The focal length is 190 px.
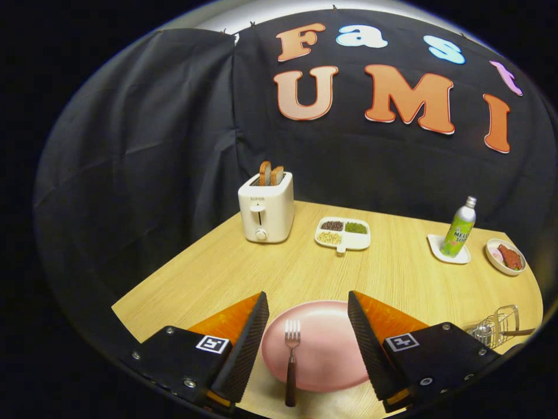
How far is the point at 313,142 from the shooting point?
755mm

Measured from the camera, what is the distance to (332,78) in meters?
0.56

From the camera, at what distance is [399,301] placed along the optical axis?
0.27 meters

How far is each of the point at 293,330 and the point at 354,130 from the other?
0.74 metres

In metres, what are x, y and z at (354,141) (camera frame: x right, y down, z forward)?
(0.281, -0.309, 0.653)

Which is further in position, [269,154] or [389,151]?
[269,154]

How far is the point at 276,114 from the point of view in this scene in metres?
0.78

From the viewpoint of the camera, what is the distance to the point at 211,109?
2.479 feet

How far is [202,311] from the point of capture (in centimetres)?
29.0

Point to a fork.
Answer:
(291, 361)

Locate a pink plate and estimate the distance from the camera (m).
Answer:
(326, 326), 0.244 m

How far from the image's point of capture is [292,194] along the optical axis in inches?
22.52

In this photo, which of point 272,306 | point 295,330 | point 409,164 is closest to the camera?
point 295,330

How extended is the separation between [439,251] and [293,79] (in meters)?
0.92

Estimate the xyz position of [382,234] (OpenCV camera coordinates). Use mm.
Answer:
(305, 83, 500)

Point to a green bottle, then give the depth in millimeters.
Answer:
(458, 228), 311 millimeters

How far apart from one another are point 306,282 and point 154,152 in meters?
0.75

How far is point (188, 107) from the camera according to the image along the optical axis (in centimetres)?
65.7

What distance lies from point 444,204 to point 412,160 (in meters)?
0.24

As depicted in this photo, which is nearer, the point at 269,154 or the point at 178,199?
the point at 178,199

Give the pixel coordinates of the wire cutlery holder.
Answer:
(496, 327)

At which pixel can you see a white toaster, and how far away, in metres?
(267, 214), 0.463 metres
